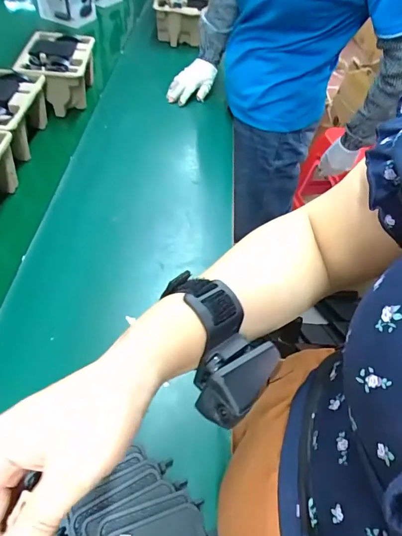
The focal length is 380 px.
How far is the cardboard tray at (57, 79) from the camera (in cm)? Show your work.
Edge pixels: (56, 32), (56, 116)
True size ≈ 22.2 cm
Size in pixels = 116 - 32 = 84 px
Depth = focal length * true size / size in pixels = 380 * 22.2 / 84 = 100.4 cm
